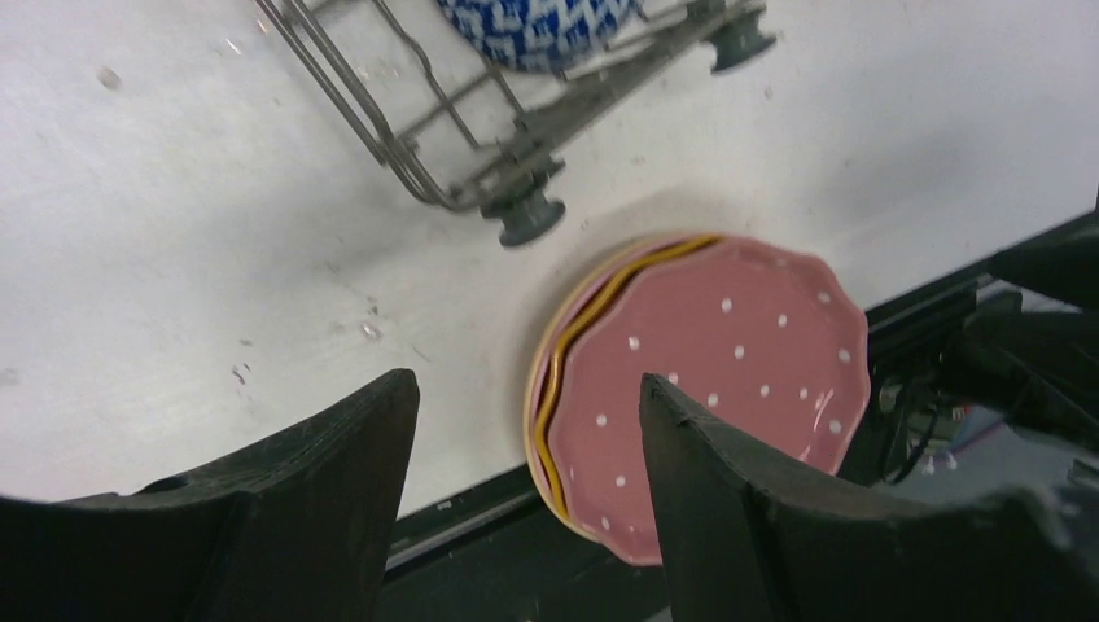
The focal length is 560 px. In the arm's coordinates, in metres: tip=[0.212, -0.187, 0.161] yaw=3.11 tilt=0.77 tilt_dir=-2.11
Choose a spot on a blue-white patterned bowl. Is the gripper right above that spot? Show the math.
Blue-white patterned bowl: at (535, 35)
Spot straight below the gripper: (409, 287)
Error right in the image ≈ 0.050 m
Error up in the image ≈ 0.114 m
Image right, in the arm's axes = (cos(yaw), sin(yaw)) = (cos(3.11), sin(3.11)) = (-1.000, 0.032)
Image up, in the arm's axes = (-sin(yaw), cos(yaw)) = (-0.032, -1.000)
Move = error right · image right + error up · image up = 0.050 · (-1.000, 0.032) + 0.114 · (-0.032, -1.000) = (-0.054, -0.112) m
Target = tip + move = (0.212, -0.187) + (-0.054, -0.112) = (0.158, -0.299) m
Length of the move = √((-0.054)² + (-0.112)²) = 0.124 m
Lined up (within 0.02 m)? 0.124 ≥ 0.02, so no
